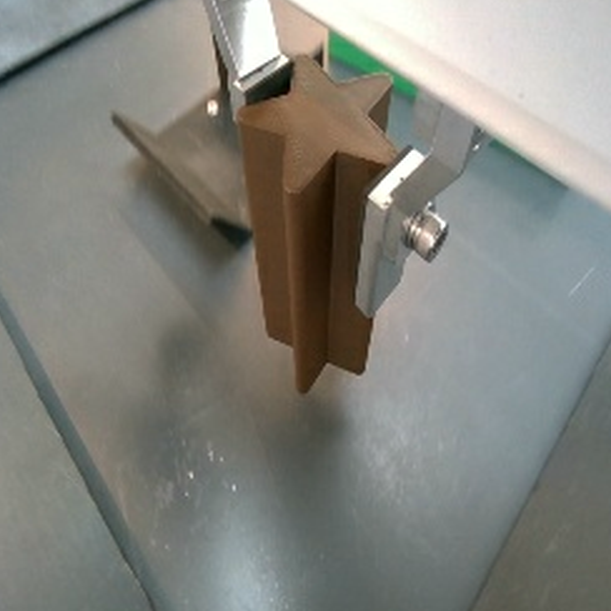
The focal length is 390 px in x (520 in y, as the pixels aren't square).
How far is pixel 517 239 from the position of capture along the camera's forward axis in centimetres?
27.5

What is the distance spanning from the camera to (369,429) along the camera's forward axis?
21.8cm

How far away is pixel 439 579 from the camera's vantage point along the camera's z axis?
185 millimetres

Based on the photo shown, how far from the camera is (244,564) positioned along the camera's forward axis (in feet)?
0.62

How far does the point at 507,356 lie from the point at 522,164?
138 millimetres

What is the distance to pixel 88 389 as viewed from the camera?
0.760 feet

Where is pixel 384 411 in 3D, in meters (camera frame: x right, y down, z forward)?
(0.045, 0.045, 0.222)

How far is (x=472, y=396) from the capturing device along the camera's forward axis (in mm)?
225

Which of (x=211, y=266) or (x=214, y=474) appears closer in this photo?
(x=214, y=474)

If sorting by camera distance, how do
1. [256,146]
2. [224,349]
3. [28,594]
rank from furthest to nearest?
1. [224,349]
2. [28,594]
3. [256,146]

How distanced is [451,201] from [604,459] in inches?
6.28

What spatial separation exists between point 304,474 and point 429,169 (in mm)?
147

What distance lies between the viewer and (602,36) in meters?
0.06

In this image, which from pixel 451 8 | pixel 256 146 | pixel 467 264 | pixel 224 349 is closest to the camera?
pixel 451 8

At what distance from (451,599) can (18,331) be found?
0.28 metres

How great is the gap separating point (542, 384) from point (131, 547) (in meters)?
0.23

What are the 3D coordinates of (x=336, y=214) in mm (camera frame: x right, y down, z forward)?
(10, -23, 132)

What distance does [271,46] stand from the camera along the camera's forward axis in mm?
132

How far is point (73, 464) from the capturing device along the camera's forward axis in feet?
0.66

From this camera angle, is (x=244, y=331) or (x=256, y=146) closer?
(x=256, y=146)

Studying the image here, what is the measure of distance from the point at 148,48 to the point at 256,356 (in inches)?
11.82

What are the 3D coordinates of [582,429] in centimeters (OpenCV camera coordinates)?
(14.2, 4.8, 20.1)

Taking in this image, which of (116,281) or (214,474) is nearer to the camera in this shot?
(214,474)
